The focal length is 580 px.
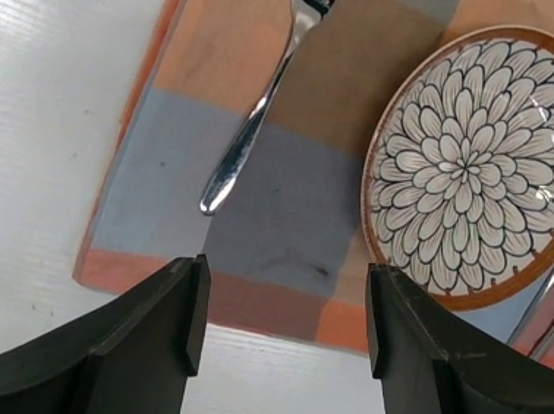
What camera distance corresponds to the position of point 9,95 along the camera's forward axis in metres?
0.31

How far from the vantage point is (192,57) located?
329 millimetres

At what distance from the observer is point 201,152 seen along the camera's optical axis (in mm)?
353

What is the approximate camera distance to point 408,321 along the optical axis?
10.0 cm

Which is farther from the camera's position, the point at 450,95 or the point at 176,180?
the point at 450,95

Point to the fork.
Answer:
(277, 73)

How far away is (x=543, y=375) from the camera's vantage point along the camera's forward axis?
0.07 metres

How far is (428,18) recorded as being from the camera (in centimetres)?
37.1

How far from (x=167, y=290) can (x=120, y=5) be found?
0.24m

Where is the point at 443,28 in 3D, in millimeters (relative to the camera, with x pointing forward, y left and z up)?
(377, -111, 119)

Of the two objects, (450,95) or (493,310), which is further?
(493,310)

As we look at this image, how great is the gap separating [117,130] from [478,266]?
0.28m

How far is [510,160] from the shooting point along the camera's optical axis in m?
0.43

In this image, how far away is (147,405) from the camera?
0.356 ft

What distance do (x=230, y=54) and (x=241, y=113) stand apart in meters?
0.04

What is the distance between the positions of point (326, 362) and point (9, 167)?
0.861 feet

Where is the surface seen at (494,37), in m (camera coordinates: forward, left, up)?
(0.366, -0.141, 0.110)

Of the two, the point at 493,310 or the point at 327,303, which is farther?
the point at 493,310
